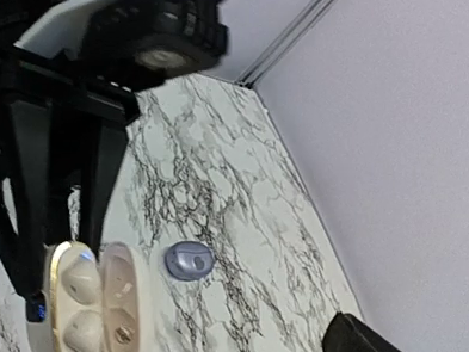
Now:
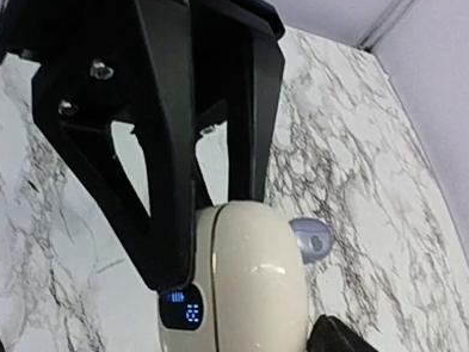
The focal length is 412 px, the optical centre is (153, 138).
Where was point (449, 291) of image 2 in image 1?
[327, 299]
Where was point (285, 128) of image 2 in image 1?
[169, 162]
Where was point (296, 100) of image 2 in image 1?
[179, 136]
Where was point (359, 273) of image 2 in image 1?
[240, 287]
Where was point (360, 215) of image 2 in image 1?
[239, 237]
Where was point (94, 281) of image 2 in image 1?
[10, 301]
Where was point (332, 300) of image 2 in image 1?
[217, 310]
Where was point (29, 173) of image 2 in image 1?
out of view
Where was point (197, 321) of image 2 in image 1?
moved
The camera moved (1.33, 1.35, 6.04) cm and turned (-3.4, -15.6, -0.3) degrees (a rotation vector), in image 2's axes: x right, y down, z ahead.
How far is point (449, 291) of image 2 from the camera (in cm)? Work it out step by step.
Match in image 1: (327, 299)
Lens distortion: too large to triangulate
Depth ≈ 46.3 cm
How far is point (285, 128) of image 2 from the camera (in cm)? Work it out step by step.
Match in image 1: (169, 162)
Lens distortion: too large to triangulate
Depth ≈ 51.8 cm
